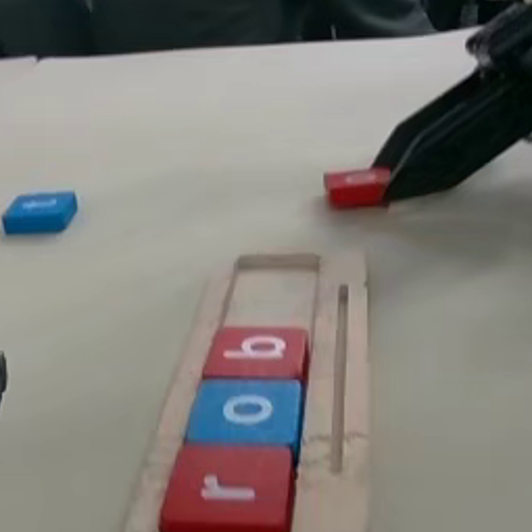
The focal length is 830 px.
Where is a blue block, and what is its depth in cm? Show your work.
Position in the image: (36, 213)
Endpoints: (2, 215), (75, 211)
Size in pixels = sqrt((75 - 2)^2 + (215 - 211)^2) = 73 px
True size ≈ 3.7 cm
Distance = focal length * true size / size in pixels = 830 * 3.7 / 73 = 42.1 cm
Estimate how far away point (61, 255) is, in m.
0.393
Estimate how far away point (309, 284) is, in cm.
33.8
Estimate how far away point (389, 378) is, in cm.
27.9
